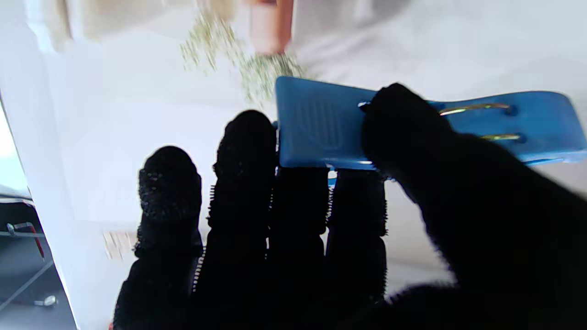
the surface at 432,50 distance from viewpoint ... 50.0cm
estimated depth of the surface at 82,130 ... 62.7cm
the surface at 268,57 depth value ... 53.1cm
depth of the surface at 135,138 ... 62.6cm
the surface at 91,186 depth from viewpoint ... 69.5cm
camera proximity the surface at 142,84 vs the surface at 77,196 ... The surface at 142,84
